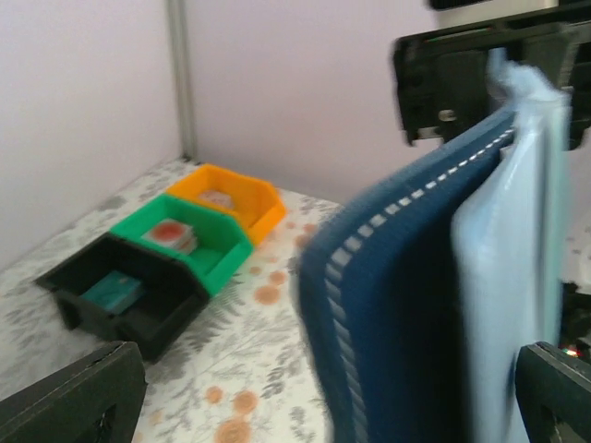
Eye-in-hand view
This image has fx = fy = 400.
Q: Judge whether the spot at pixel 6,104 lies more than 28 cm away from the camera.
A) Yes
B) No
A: A
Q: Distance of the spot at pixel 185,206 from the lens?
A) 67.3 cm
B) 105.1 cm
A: A
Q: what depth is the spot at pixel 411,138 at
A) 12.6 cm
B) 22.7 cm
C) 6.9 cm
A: B
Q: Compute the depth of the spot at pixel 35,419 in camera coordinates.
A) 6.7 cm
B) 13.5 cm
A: A
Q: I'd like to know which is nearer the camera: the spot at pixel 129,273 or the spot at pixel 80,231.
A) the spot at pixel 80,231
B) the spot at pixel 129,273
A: B
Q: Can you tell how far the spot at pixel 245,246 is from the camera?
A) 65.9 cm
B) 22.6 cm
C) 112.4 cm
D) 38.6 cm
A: A
